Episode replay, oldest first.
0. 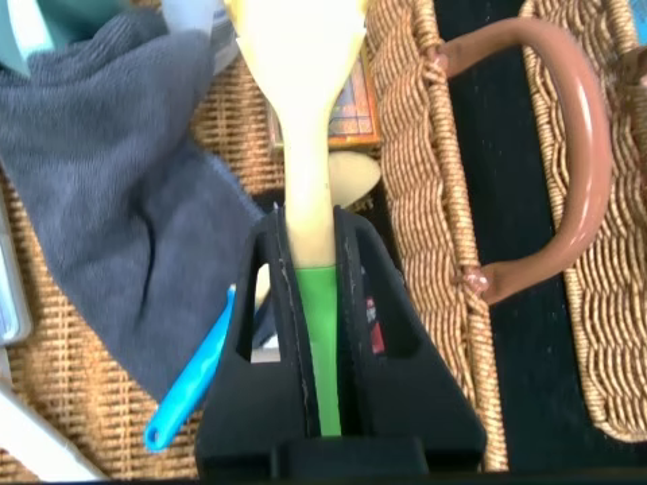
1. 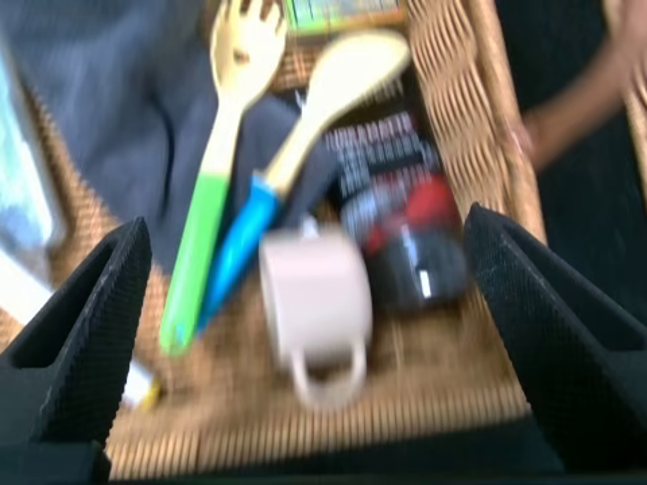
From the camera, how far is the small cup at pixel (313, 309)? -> approx. 17.3 cm
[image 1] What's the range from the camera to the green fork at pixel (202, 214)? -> approx. 18.6 cm
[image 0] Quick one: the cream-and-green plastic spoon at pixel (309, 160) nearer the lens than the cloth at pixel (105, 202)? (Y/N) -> Y
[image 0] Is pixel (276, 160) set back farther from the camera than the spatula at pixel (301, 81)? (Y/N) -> Y
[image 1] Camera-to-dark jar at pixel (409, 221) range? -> approx. 18.9 cm
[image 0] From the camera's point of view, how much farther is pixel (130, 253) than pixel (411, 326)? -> approx. 9.0 cm
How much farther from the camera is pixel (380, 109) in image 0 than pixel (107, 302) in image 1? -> 16.4 cm
